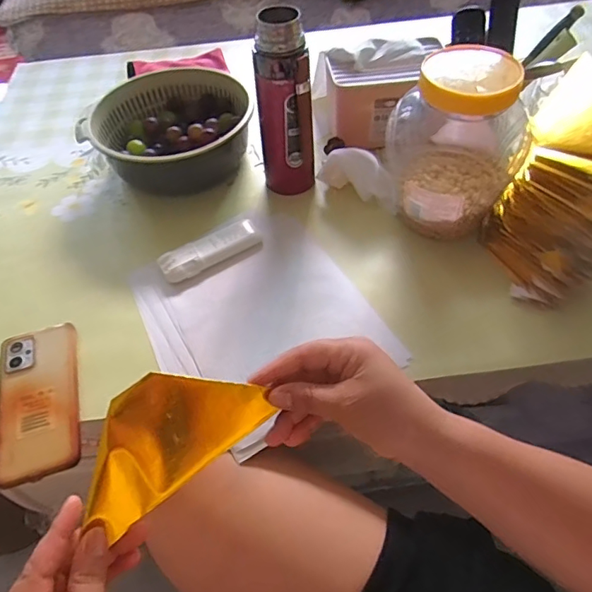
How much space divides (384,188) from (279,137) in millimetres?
148

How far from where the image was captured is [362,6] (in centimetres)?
133.8

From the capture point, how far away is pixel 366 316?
0.53 metres

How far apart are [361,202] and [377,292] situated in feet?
0.48

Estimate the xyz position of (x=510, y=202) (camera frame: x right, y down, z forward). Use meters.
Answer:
(0.246, -0.107, 0.565)

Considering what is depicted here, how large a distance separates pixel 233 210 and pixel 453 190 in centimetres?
28.3

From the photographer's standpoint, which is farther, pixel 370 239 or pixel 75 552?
pixel 370 239

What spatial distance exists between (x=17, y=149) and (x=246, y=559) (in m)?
0.69

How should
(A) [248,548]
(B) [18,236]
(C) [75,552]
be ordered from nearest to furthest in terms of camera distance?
(C) [75,552]
(A) [248,548]
(B) [18,236]

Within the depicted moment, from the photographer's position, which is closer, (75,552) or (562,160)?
(75,552)

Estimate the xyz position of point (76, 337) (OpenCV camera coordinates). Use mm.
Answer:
(-236, 45, 530)

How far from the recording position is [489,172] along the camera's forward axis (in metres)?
0.56

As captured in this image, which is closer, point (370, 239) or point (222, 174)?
point (370, 239)

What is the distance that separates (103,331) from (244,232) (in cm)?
20.2

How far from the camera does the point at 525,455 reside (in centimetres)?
35.3

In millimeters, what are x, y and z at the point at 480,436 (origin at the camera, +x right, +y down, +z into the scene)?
(130, 99, 347)

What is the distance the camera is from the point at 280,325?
541 mm

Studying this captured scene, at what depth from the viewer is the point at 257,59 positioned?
1.788 ft

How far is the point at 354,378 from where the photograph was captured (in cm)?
34.5

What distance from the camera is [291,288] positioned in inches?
22.54

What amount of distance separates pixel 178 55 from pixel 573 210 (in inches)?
30.51

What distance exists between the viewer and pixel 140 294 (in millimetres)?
570

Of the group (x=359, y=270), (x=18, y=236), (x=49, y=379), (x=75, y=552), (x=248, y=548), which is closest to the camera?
(x=75, y=552)
